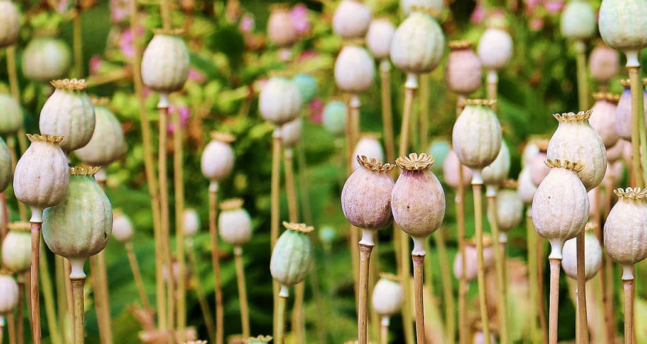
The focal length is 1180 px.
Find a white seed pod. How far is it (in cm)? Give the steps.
Position in the image: (560, 205)
Opposite edges: (554, 258), (566, 160)
Size in the image = sqrt((566 - 554)^2 + (258 - 160)^2) = 99 px
Actual size: about 5.3 cm
Distance from the camera = focal length * actual size / size in the image = 1180 * 5.3 / 99 = 63.2 cm
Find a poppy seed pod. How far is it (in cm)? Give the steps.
Position in the image: (79, 220)
Opposite edges: (70, 277), (89, 167)
Size in the image = sqrt((89 - 70)^2 + (277 - 167)^2) = 112 px
Actual size: about 6.2 cm
Distance from the camera = focal length * actual size / size in the image = 1180 * 6.2 / 112 = 65.3 cm
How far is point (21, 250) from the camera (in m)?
0.812
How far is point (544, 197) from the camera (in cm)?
64.6
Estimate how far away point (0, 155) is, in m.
0.685
